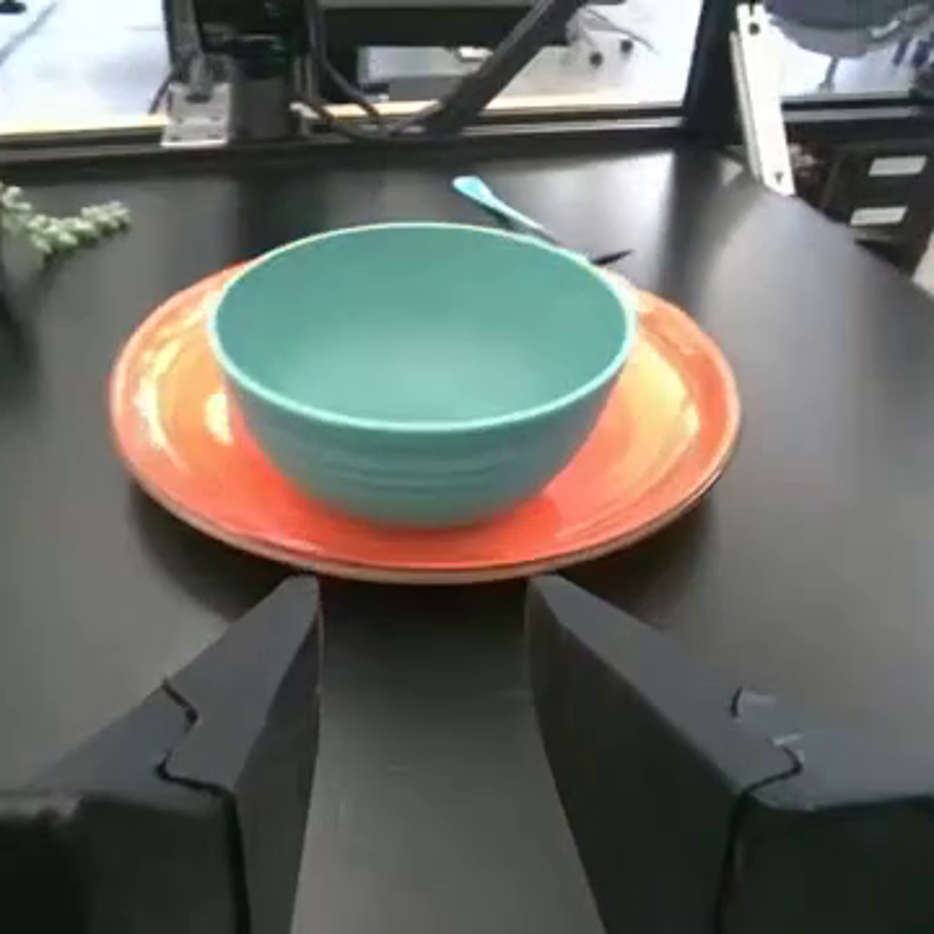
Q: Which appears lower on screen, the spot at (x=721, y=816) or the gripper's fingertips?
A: the spot at (x=721, y=816)
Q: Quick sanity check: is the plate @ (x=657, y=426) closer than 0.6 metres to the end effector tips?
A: yes
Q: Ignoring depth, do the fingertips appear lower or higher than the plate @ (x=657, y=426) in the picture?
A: lower
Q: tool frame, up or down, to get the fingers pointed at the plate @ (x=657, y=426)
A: down
